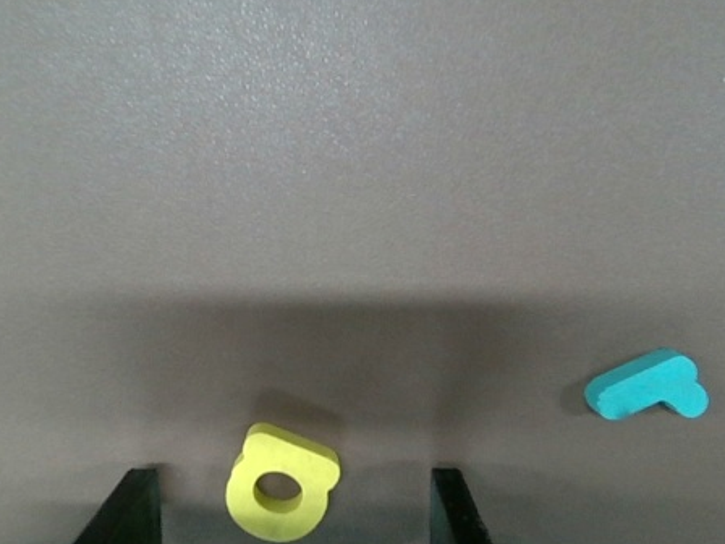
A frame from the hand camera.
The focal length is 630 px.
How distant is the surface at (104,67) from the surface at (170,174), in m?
Best guess: 0.029 m.

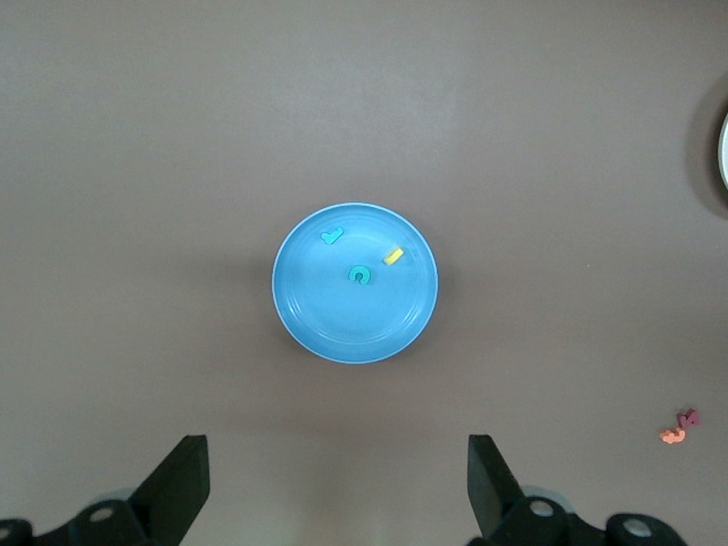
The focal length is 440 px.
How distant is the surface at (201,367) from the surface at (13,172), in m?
Best guess: 0.319 m.

